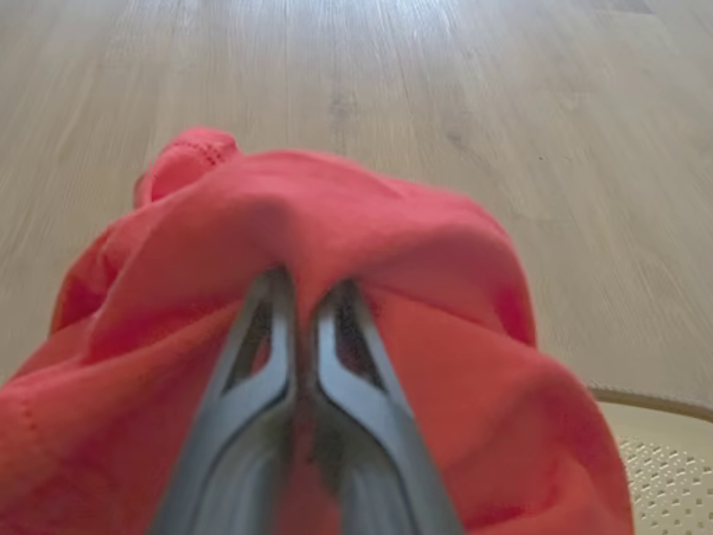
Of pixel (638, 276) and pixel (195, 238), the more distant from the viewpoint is pixel (638, 276).
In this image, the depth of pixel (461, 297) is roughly 12.4 cm.
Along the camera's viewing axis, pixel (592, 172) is 94.4 cm out.
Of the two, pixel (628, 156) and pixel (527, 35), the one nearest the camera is pixel (628, 156).
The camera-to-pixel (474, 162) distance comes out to 92.9 cm.
